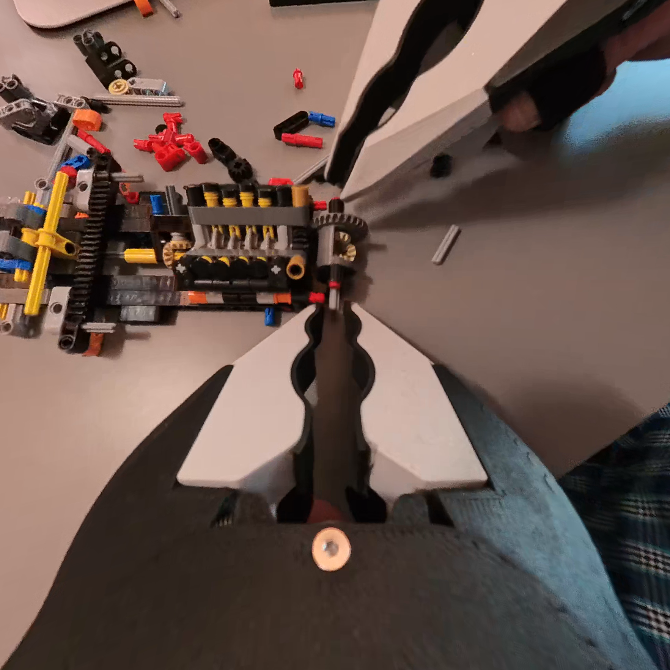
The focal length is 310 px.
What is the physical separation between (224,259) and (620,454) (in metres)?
0.192

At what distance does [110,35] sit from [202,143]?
11.8 centimetres

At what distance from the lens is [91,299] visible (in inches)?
5.81

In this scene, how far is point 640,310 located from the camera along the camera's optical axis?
148mm

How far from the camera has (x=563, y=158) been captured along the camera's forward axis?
171 mm

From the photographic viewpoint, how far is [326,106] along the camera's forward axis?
0.187 m

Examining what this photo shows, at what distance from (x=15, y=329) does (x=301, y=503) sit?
0.537 ft

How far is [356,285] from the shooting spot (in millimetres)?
158

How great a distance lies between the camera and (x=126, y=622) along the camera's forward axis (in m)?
0.041

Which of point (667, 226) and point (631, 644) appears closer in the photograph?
point (631, 644)

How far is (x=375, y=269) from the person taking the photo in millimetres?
160

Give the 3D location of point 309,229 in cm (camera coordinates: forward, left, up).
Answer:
(14.0, 1.2, 4.8)

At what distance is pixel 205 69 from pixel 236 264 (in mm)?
165

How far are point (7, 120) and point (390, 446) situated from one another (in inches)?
11.43

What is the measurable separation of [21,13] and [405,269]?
321mm

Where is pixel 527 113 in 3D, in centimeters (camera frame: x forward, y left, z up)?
(11.3, -7.1, 8.2)

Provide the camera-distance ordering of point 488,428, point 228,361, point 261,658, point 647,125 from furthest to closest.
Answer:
point 647,125 → point 228,361 → point 488,428 → point 261,658

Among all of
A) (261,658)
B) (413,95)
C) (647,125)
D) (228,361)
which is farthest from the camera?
(647,125)

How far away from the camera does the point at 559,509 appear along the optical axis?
0.058 metres

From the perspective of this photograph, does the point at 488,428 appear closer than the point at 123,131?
Yes

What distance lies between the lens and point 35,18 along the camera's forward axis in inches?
8.28

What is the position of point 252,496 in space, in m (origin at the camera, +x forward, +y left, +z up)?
(0.059, 0.016, -0.032)

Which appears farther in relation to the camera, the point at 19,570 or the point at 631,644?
the point at 19,570
